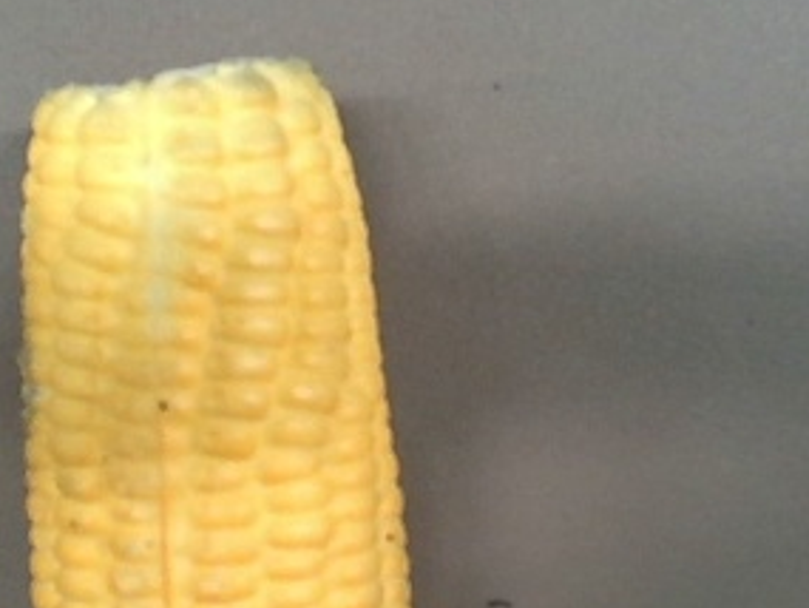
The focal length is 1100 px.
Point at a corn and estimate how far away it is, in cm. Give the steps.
Pixel: (214, 481)
Opposite edges: (35, 590), (406, 568)
Apparent size = √((406 − 35)² + (590 − 568)²) = 372 px
Actual size ≈ 4.5 cm
Depth = focal length × actual size ÷ apparent size = 1100 × 4.5 ÷ 372 = 13.3 cm
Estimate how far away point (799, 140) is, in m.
0.161
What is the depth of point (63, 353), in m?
0.121
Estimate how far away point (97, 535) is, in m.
0.125
